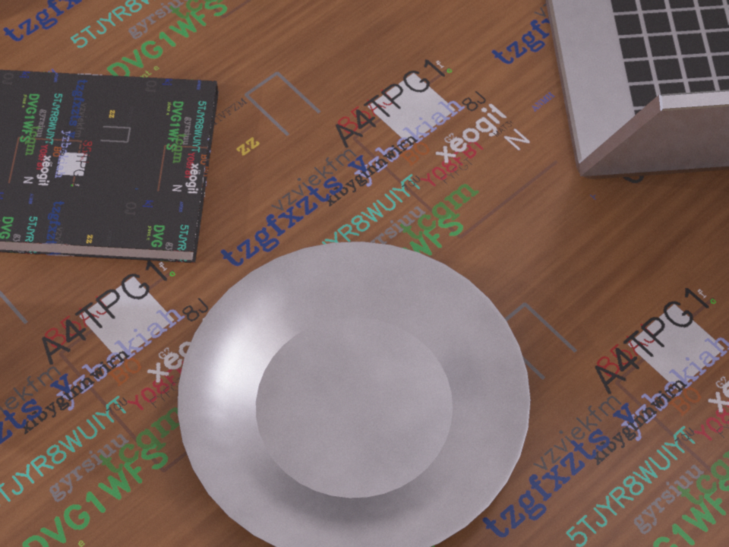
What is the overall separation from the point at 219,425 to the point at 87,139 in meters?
0.212

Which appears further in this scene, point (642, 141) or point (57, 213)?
point (57, 213)

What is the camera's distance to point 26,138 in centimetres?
92.2

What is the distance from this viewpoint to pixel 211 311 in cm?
85.6

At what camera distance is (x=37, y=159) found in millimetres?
914

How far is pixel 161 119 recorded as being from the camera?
36.57 inches

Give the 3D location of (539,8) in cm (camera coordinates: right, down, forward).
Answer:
(11.7, -17.6, 99.1)

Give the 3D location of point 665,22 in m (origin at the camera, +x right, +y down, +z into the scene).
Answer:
(0.196, -0.164, 0.969)

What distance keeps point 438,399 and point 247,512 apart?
128mm

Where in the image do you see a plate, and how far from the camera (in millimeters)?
(354, 399), 846 millimeters

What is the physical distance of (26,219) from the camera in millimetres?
893

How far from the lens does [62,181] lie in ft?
2.973

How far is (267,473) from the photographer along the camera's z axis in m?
0.820

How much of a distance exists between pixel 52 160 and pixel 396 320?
0.236 m

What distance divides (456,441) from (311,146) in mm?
221

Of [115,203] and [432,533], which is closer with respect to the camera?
[432,533]

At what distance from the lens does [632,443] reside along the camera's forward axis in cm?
83.7
